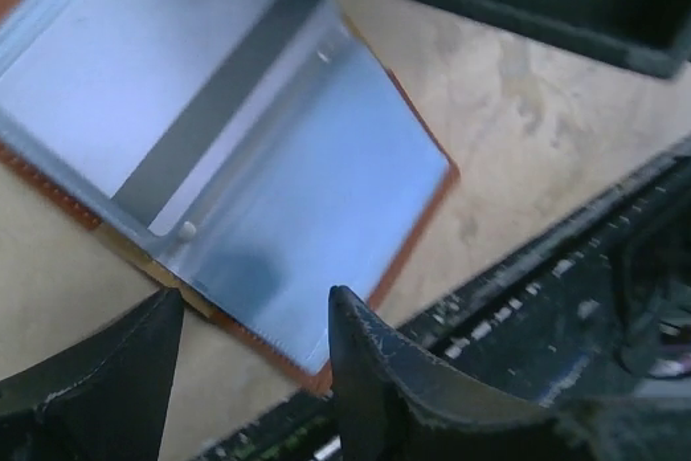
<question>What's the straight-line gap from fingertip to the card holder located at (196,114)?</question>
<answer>54 millimeters in a straight line.</answer>
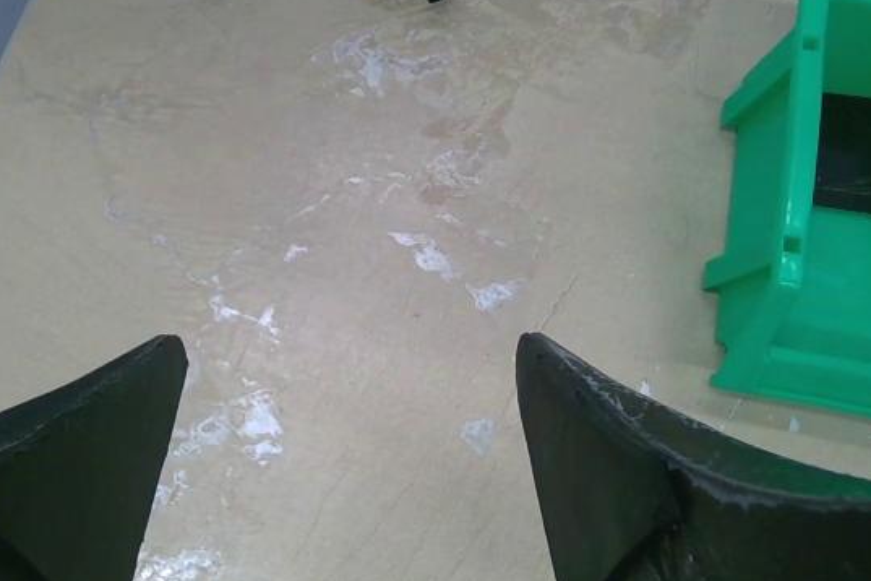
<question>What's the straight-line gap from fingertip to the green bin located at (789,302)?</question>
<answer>194 millimeters in a straight line.</answer>
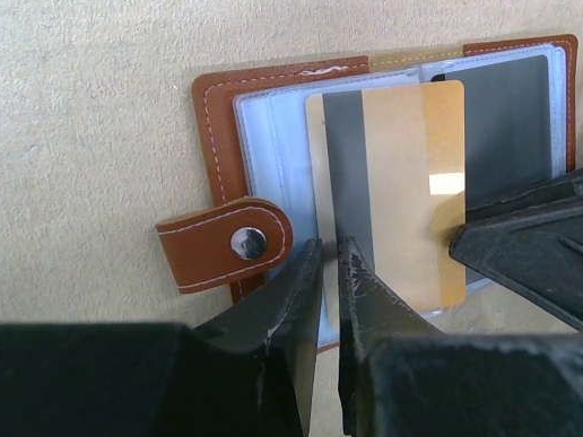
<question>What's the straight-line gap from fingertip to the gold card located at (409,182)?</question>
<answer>35 millimeters in a straight line.</answer>
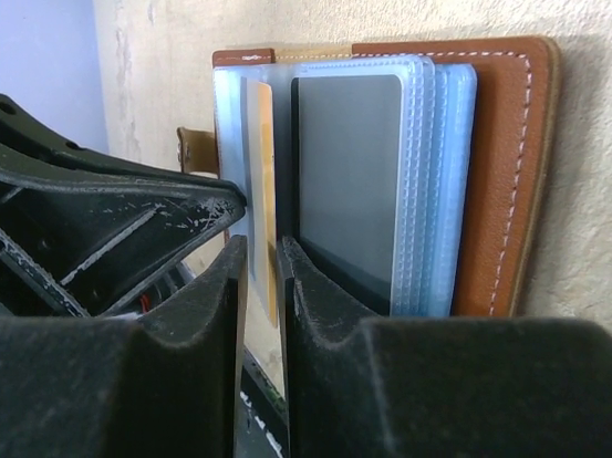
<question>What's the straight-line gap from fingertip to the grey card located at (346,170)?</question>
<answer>49 millimeters in a straight line.</answer>
